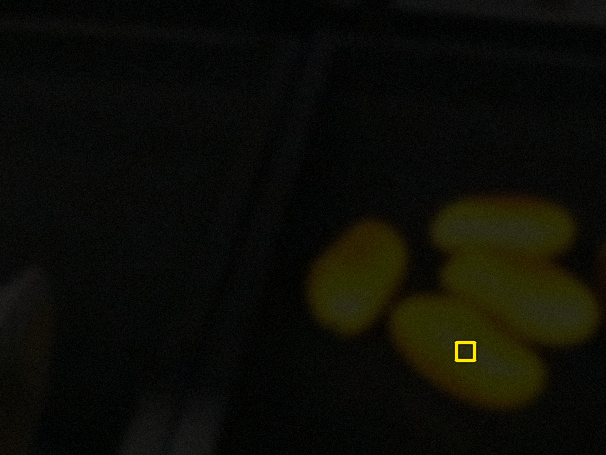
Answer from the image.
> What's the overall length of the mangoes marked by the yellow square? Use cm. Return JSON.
{"answer_cm": 10.9}
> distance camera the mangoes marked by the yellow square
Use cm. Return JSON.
{"answer_cm": 52.1}
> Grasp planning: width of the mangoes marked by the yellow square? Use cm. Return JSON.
{"answer_cm": 6.0}
